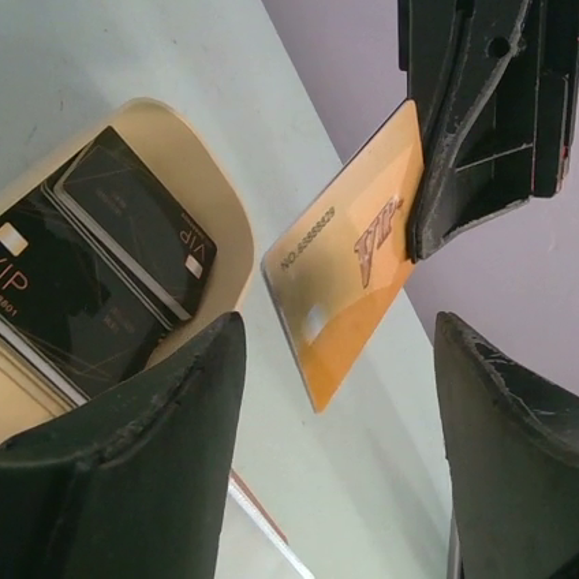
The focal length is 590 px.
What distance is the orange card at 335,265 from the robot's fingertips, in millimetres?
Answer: 15 mm
